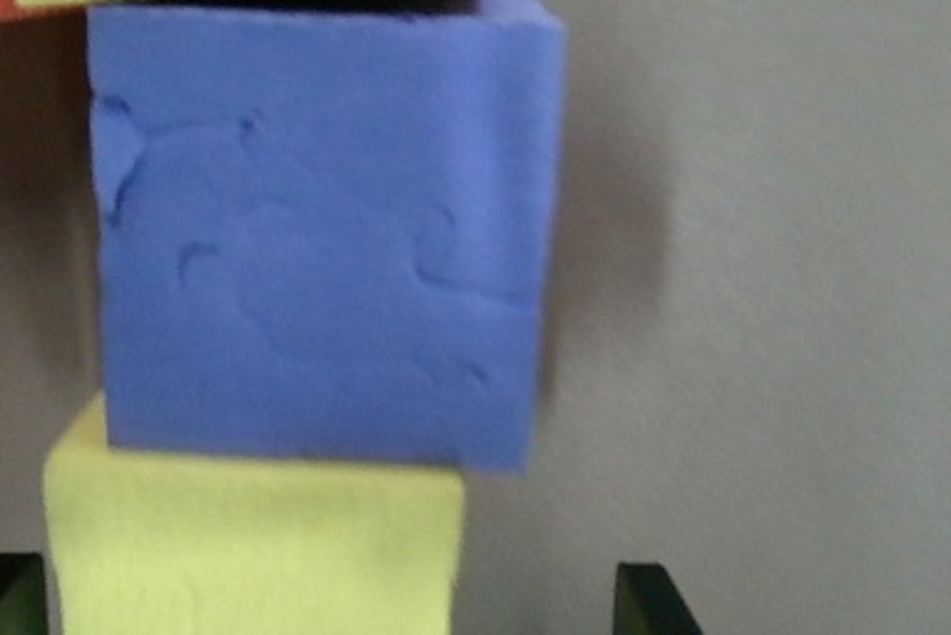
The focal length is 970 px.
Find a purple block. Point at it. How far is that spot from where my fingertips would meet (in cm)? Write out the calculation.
Where the fingertips would meet: at (333, 611), depth ≈ 16.4 cm
Purple block: at (327, 173), depth ≈ 12.2 cm
Forward = object depth - fingertip depth = 12.2 - 16.4 = -4.2 cm
Right of the fingertips ≈ 0.2 cm
Down from the fingertips ≈ -7.2 cm
Distance = √(forward² + right² + down²) = √((-4.2)² + 0.2² + (-7.2)²) = 8.3 cm
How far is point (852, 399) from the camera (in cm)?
18.6
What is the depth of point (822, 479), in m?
0.192
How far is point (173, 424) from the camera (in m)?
0.133
